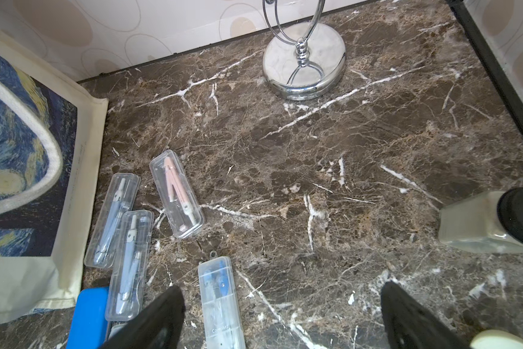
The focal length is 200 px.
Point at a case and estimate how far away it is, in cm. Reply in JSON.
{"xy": [174, 190], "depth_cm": 31.9}
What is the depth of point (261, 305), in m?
0.257
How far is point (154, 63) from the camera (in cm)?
44.2
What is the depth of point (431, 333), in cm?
6.3
